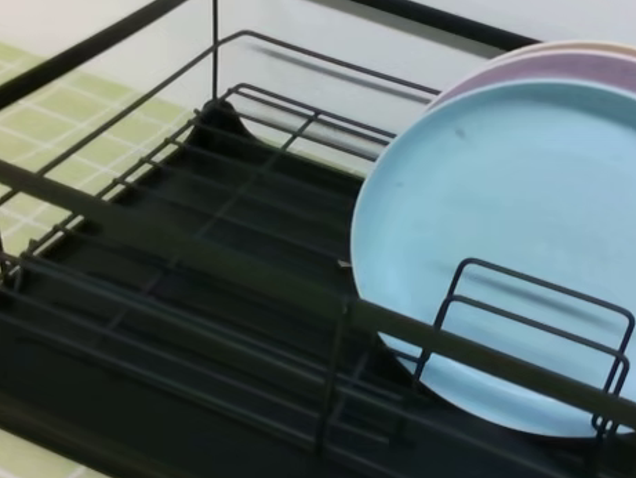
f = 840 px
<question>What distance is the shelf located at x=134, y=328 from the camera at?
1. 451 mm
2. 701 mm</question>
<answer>1</answer>
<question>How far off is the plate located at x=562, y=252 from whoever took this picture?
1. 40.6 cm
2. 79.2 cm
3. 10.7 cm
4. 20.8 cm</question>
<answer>1</answer>
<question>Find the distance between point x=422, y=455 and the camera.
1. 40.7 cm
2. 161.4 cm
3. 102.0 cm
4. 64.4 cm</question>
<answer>1</answer>
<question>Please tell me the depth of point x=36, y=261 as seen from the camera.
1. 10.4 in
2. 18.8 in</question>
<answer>2</answer>
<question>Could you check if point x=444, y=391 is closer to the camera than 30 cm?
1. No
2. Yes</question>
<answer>1</answer>
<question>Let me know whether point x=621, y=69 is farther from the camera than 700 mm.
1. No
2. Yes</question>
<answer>1</answer>
